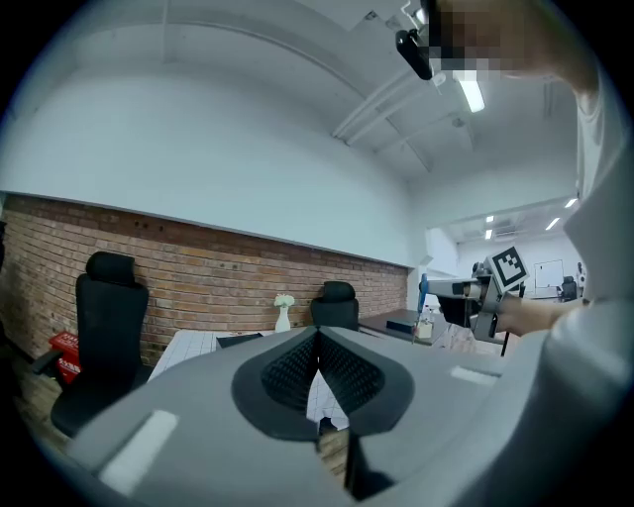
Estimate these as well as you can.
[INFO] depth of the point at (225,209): 82.5 centimeters
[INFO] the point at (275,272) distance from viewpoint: 109.9 centimeters
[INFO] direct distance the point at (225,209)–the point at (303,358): 98.3 centimeters
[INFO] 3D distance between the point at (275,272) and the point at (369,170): 172.3 centimeters
